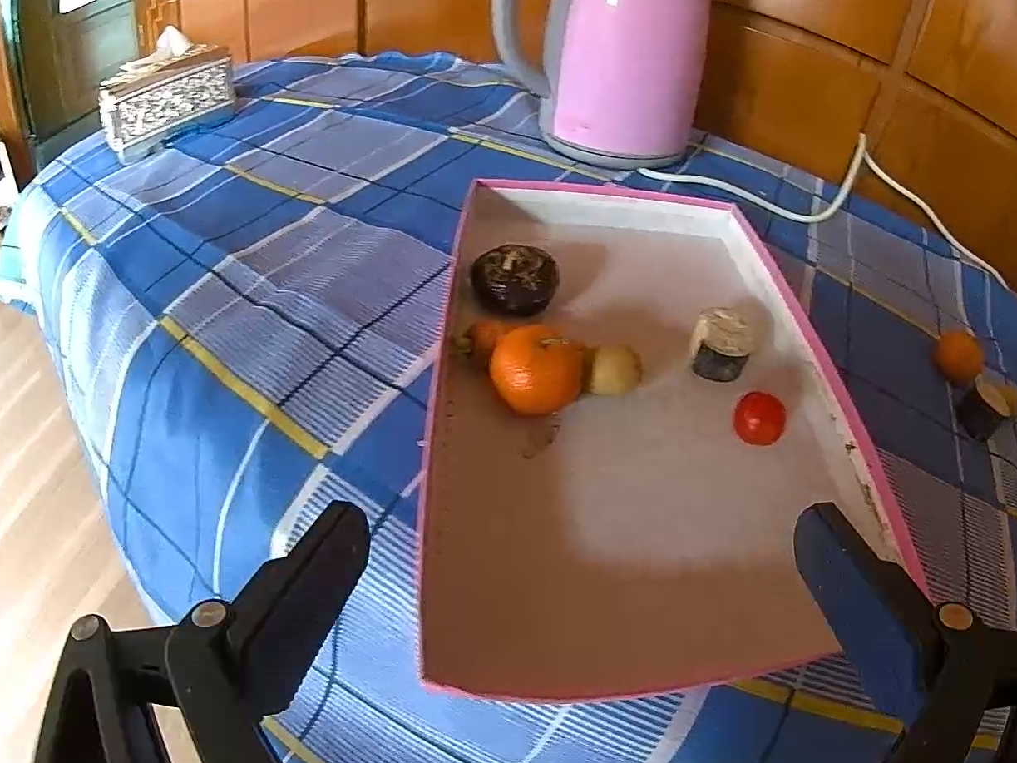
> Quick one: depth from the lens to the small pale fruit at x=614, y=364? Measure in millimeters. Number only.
221
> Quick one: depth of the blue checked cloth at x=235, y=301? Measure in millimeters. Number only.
247
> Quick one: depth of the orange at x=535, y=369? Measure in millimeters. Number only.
201
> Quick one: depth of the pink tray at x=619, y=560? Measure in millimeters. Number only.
180
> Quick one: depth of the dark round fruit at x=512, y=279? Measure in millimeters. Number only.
255
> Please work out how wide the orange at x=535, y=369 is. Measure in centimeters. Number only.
3.8
